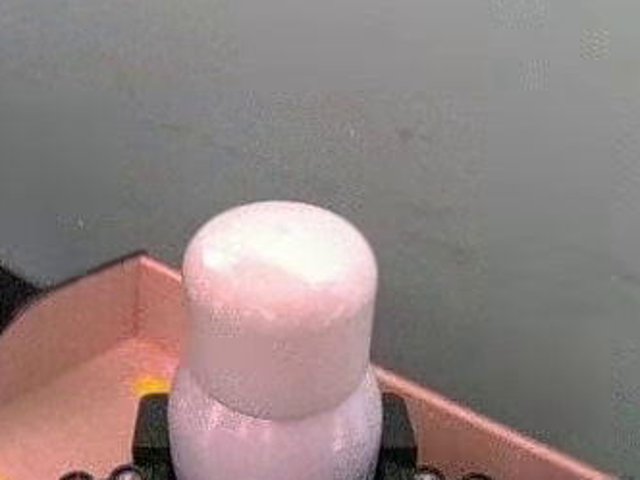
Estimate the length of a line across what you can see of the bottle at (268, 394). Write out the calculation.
Physical size ≈ 3.8 cm
Opposite edges: (170, 394), (378, 394)
Size in the image = 378 - 170 = 208 px
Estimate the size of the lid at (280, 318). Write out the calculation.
Physical size ≈ 3.6 cm
Opposite edges: (280, 203), (280, 419)
Size in the image = 419 - 203 = 216 px
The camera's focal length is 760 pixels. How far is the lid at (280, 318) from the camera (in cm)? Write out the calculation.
Depth = focal length × physical size / size in the image = 760 × 3.6 / 216 = 12.7 cm
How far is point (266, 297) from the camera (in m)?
0.118
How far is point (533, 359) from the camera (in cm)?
40.6
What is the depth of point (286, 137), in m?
0.471
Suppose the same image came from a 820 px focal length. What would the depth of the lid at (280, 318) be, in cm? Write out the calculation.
Depth = focal length × physical size / size in the image = 820 × 3.6 / 216 = 13.7 cm
